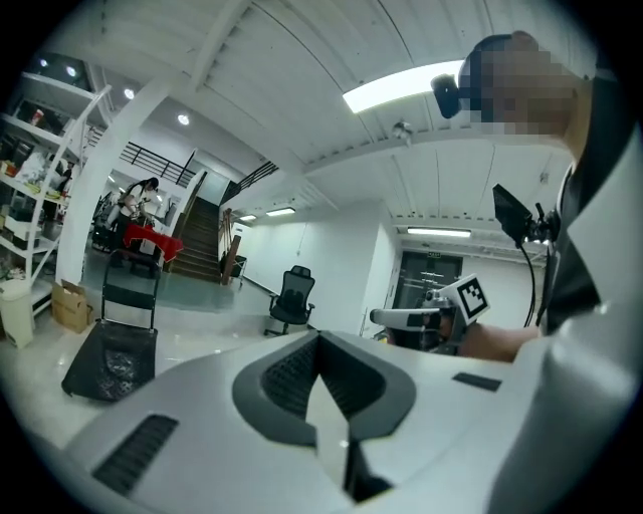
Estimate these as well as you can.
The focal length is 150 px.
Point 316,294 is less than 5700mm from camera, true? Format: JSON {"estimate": true}
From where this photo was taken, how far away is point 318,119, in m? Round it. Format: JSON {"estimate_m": 1.46}
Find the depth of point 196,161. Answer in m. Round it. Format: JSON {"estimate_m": 5.96}
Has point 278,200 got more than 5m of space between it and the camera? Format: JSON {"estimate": false}
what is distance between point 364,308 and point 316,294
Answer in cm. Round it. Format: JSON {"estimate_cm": 101}
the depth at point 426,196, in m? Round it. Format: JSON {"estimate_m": 2.20}
